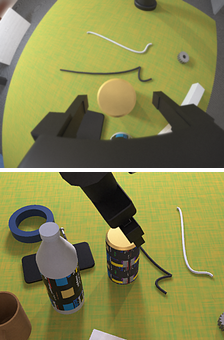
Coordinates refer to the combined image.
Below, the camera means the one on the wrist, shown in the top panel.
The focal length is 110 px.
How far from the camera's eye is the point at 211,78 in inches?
10.01

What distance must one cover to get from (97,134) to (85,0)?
0.543m

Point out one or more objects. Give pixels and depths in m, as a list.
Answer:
- phone (91, 126): 0.282 m
- gear (181, 58): 0.264 m
- can (116, 97): 0.171 m
- block (194, 94): 0.230 m

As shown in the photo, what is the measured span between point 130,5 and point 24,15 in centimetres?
254.8

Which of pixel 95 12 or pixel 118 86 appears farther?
pixel 95 12

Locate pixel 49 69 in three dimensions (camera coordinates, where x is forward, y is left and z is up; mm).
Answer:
(338, 225, 51)

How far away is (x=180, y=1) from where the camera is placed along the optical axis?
30.9cm

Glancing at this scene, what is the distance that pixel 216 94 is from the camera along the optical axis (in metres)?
0.741

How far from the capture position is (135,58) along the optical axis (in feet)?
0.984

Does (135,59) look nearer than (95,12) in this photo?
Yes

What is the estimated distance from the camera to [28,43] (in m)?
0.385

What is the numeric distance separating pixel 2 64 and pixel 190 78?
2.639 meters

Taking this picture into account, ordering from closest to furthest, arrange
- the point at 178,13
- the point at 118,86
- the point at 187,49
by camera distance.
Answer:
the point at 118,86 → the point at 187,49 → the point at 178,13

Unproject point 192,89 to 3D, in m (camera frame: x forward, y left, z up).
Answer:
(0.241, -0.231, -0.017)

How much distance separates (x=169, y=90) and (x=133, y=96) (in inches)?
6.58

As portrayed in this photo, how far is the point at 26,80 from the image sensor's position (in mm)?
352

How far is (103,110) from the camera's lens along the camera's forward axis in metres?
0.172

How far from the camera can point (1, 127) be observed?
1089mm
